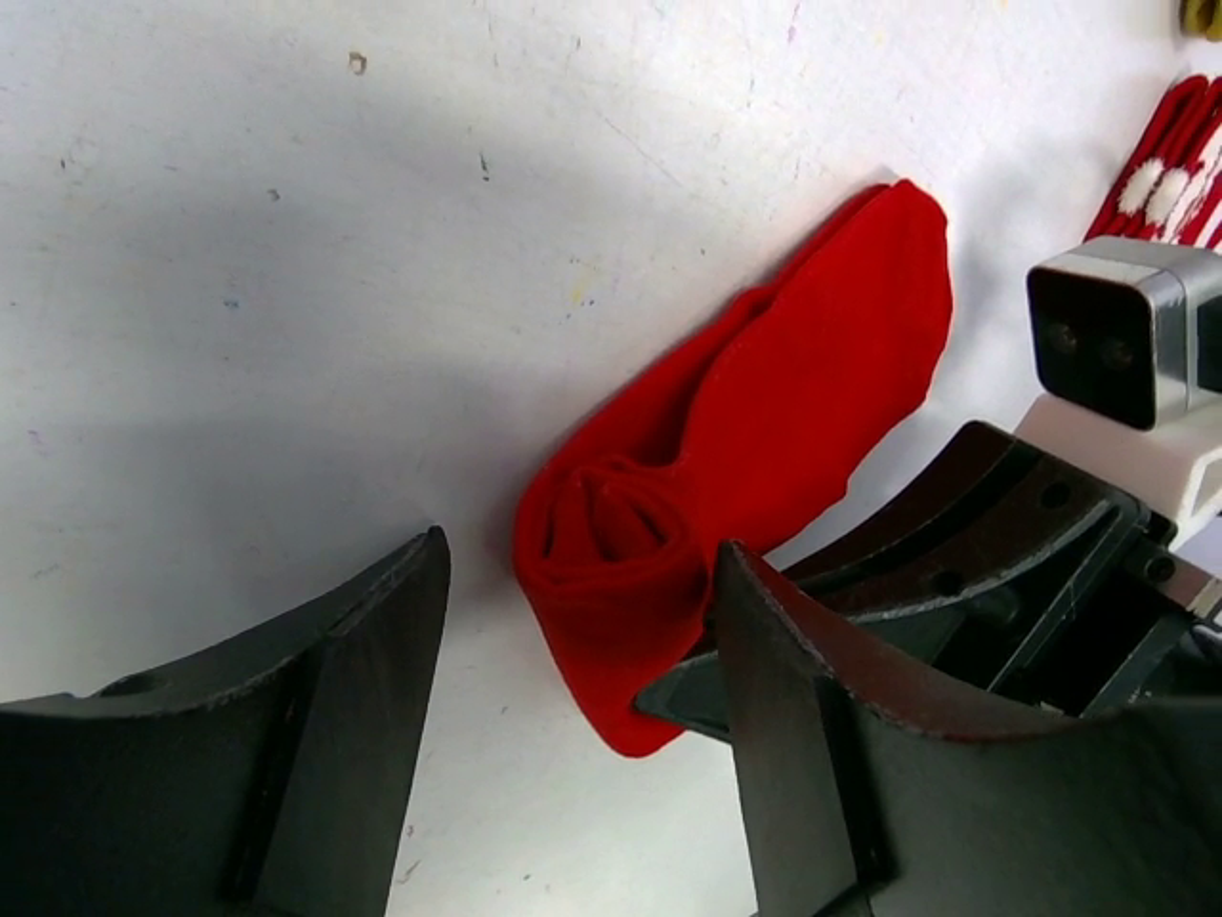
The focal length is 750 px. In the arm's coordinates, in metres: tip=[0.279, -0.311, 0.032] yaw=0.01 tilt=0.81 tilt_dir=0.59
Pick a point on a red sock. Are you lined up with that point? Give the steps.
Red sock: at (739, 434)
Where the gripper would land, going straight down: (573, 548)
Gap right in the image: about 0.060 m
Gap up in the image: about 0.004 m
Image right, in the arm's axes = (cos(yaw), sin(yaw)) = (cos(0.01), sin(0.01)) = (1.000, 0.010)
Image up, in the arm's axes = (-sin(yaw), cos(yaw)) = (-0.010, 1.000)
Move = gap right * image right + gap up * image up = 0.060 * (1.000, 0.010) + 0.004 * (-0.010, 1.000) = (0.060, 0.005) m
Goal = tip + move = (0.279, -0.311) + (0.060, 0.005) = (0.339, -0.306) m
Distance to move = sqrt(0.060^2 + 0.005^2) = 0.060 m
Lined up (within 0.02 m)? 0.060 >= 0.02, so no
